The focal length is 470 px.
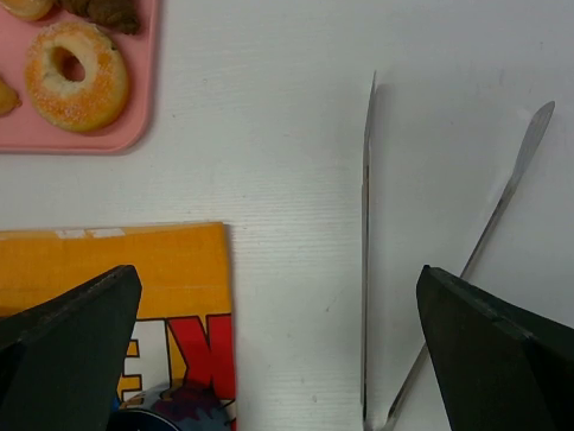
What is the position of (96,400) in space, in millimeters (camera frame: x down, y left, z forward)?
(46, 48, 116)

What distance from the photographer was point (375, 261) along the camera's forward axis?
35.8 cm

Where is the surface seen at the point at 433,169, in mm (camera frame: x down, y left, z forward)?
(-35, -111, 358)

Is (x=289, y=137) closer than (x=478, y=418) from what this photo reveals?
No

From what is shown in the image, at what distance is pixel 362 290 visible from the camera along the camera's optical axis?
1.172ft

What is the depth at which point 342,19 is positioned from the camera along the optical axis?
1.239ft

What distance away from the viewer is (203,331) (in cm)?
36.4

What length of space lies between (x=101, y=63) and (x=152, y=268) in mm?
169

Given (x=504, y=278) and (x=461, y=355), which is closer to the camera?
(x=461, y=355)

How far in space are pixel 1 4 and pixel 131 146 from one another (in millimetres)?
165

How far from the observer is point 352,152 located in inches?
14.47

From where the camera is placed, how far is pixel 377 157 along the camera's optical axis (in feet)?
1.196

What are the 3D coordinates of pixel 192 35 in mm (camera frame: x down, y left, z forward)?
(-154, 80, 394)

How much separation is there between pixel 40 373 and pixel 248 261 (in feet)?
0.927

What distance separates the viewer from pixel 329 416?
1.160 feet

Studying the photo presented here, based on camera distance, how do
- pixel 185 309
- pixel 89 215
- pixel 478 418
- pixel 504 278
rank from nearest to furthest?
pixel 478 418 → pixel 504 278 → pixel 185 309 → pixel 89 215

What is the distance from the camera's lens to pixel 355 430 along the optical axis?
1.149 ft

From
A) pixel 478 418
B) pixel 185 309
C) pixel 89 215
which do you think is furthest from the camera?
pixel 89 215

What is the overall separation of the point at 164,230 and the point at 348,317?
6.31 inches

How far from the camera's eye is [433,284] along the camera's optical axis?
0.134 m

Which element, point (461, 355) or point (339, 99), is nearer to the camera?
point (461, 355)

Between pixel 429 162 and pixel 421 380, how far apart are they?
163 millimetres

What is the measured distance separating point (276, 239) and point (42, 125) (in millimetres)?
232
